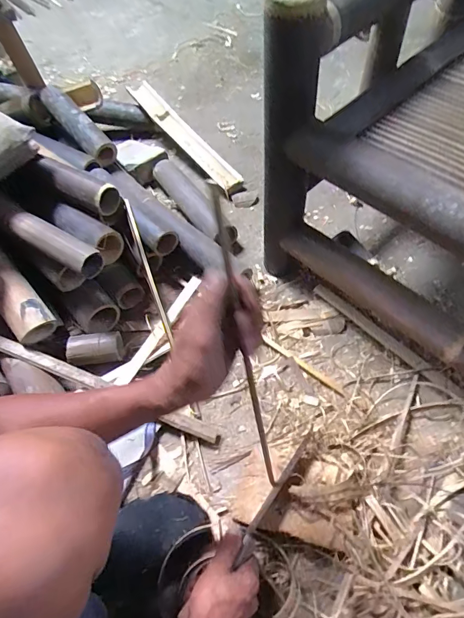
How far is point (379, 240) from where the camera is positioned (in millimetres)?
900

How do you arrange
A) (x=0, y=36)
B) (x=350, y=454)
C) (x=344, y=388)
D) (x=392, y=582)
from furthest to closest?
(x=0, y=36) > (x=344, y=388) > (x=350, y=454) > (x=392, y=582)

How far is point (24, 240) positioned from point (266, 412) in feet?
1.679

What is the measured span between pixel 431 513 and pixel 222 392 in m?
0.364

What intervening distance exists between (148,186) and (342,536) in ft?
2.843

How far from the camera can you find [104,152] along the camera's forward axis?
950 mm

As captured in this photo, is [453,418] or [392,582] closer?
[392,582]

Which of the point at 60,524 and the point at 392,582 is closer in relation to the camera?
the point at 60,524

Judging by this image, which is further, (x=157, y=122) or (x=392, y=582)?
(x=157, y=122)

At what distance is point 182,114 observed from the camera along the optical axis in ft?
4.052

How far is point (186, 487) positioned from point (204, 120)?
106.3 centimetres

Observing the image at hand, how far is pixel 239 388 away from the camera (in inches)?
28.46

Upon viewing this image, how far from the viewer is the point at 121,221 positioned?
0.757 meters

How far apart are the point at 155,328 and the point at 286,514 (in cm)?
39.6

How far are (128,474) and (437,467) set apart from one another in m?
0.459

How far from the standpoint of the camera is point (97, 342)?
0.724m

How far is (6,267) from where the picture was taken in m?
0.716

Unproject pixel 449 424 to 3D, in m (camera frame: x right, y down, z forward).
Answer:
(0.366, 0.195, 0.670)

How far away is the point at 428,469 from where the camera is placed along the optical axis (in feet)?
1.925

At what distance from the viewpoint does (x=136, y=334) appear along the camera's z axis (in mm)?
793

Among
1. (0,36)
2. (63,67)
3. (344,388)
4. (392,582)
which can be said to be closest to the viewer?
(392,582)

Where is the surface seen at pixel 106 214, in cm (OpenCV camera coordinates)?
(-22.9, -17.1, 72.1)

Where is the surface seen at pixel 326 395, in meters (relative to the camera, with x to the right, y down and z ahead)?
(0.168, 0.155, 0.709)
